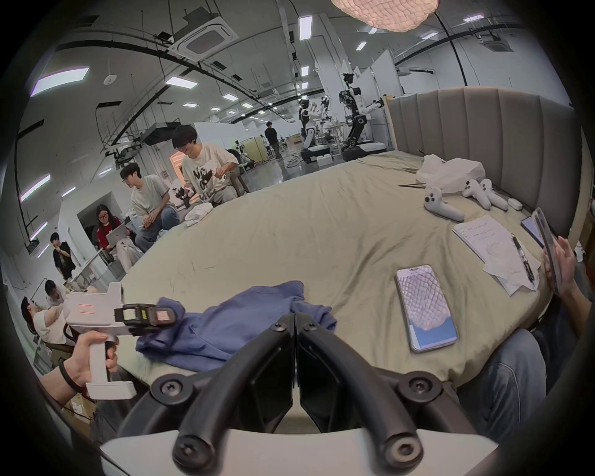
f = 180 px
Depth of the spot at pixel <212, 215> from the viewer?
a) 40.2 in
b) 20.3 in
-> a
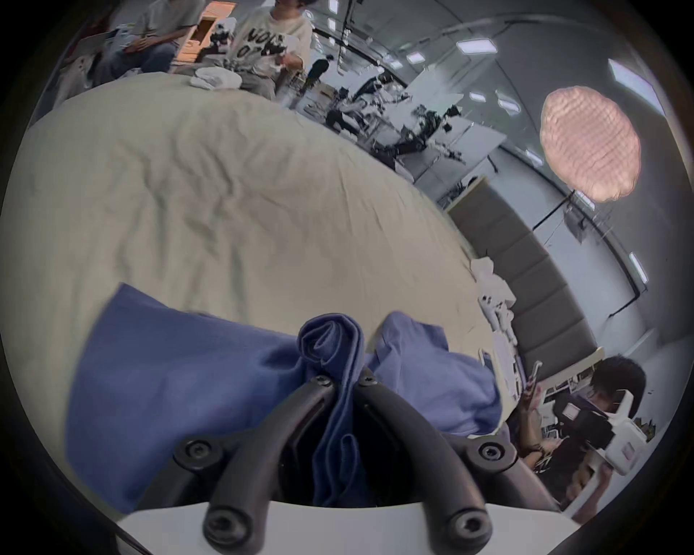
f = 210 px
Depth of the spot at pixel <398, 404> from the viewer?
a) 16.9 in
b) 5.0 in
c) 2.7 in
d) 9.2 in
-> c
